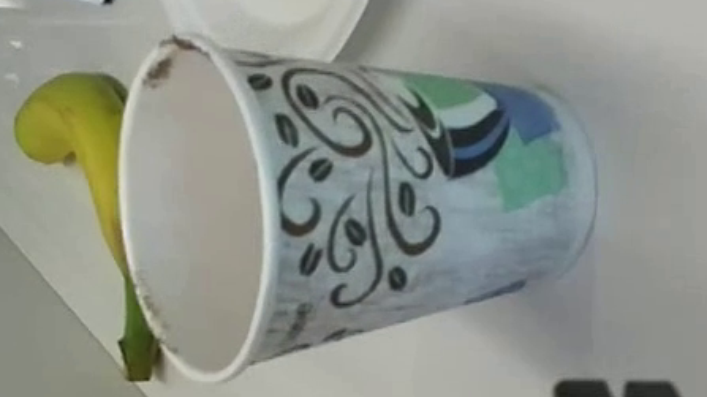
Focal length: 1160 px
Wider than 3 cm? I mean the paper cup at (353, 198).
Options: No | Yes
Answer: Yes
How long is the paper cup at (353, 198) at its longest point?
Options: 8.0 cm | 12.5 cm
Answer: 12.5 cm
